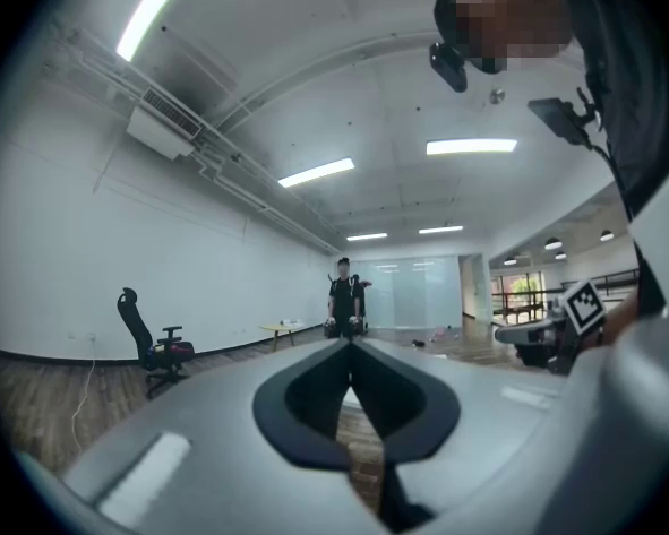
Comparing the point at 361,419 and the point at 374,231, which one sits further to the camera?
the point at 374,231

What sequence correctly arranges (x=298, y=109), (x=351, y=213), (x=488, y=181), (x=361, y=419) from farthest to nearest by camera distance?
(x=351, y=213)
(x=488, y=181)
(x=298, y=109)
(x=361, y=419)

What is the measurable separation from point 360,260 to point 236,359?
4.460 metres

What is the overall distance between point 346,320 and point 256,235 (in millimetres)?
2436

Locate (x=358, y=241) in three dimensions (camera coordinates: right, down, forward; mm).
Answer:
(820, -906, 5861)

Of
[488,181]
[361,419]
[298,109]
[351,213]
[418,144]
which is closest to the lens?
[361,419]

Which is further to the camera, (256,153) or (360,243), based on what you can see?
(360,243)

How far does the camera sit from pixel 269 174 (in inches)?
91.62

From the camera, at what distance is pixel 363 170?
3088mm

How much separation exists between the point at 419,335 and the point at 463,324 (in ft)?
6.174

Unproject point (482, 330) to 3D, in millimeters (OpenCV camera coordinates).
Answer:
(3658, 1640, 3310)

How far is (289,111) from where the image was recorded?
1.807m

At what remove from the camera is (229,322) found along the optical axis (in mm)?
2681

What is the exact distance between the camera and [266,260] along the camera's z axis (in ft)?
11.673

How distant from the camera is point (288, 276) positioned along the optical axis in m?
4.147

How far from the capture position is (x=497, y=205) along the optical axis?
3211mm

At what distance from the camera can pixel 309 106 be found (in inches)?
69.07

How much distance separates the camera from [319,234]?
17.421 feet

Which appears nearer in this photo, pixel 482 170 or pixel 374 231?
pixel 482 170

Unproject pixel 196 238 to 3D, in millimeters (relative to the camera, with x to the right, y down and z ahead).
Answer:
(-2083, -420, 2219)

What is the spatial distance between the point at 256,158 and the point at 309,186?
1.293m

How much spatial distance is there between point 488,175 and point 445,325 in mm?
4061

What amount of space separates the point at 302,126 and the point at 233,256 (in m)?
2.406
